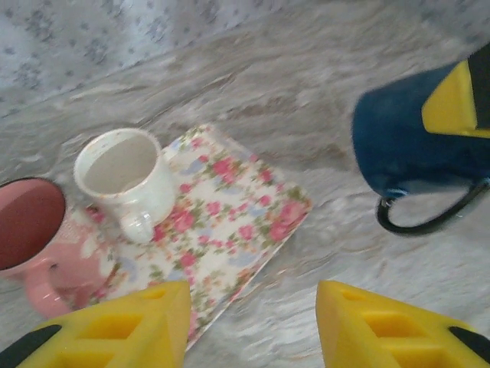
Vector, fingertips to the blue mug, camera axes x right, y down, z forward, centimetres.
(9.9, -5.1, 10.1)

